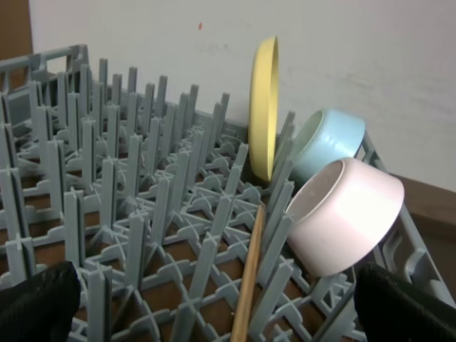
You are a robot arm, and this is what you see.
> What advance is still needed to bring the fingertips level with the light blue bowl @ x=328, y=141? Give it in mm.
Around 273mm to go.
> how far sideways is the light blue bowl from the tool tip
Give it in mm.
Roughly 136mm to the right.
